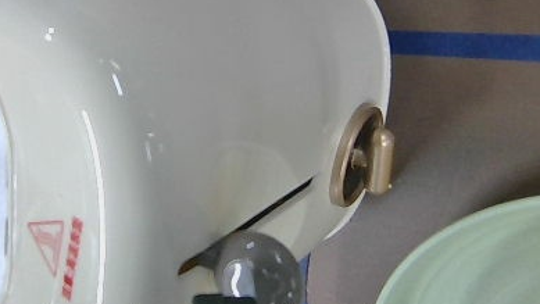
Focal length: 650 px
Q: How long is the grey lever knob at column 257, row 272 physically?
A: About 0.024 meters
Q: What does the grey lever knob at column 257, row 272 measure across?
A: About 0.015 meters
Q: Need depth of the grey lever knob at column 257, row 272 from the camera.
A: About 0.154 meters
